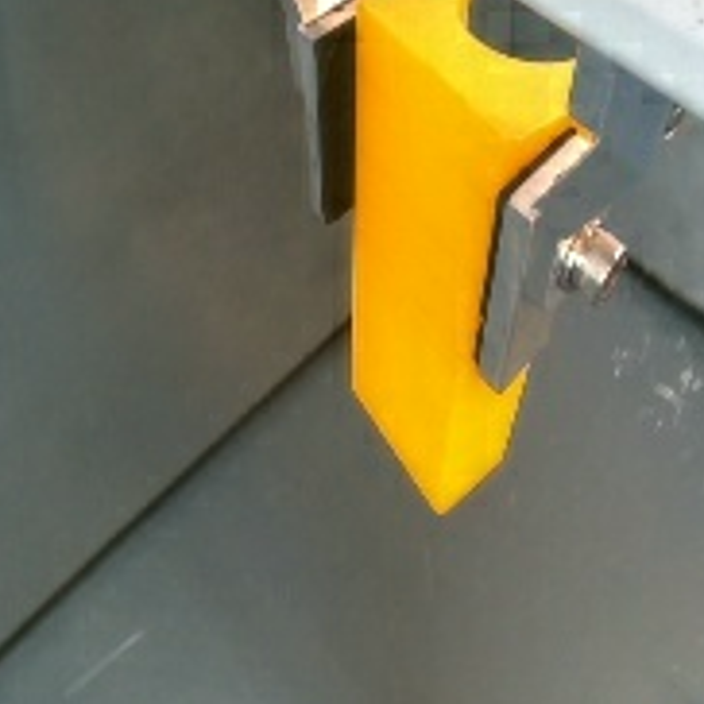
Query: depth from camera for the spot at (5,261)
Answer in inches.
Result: 8.7 inches.
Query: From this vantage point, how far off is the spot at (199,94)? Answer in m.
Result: 0.257 meters.
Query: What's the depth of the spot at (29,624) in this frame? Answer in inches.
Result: 8.9 inches.
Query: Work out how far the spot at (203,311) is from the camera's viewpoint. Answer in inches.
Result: 10.1 inches.
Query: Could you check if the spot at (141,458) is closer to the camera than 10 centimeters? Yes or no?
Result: No.
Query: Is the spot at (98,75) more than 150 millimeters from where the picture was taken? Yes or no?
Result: Yes.
